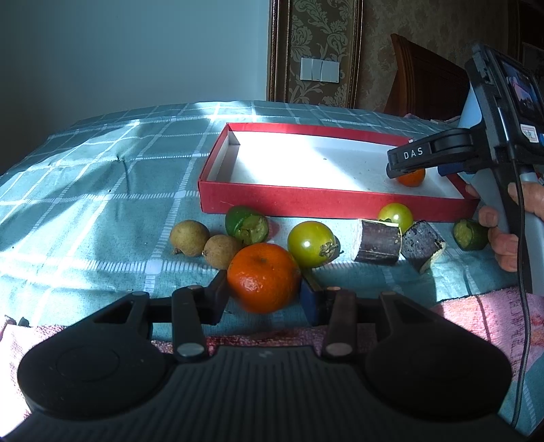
Estimate how far from the lens point 416,36 is.
Answer: 36 inches.
Is point 324,100 at less than 20 inches from the camera?
Answer: No.
Estimate the distance that separates point 416,36 and point 91,290.
Answer: 62 inches.
I'm wondering how far point 151,142 is from point 433,126.
Answer: 32 inches.
Report the point-to-point distance between point 436,373 and point 104,244.
Answer: 9 inches.
Determine whether point 151,142 is located at a distance greater than 10 inches from the camera.
Answer: Yes.
Estimate the camera's range to point 104,244.
Answer: 8 inches.
Could you estimate how far point 433,126 is from the camera?
Answer: 26 inches.
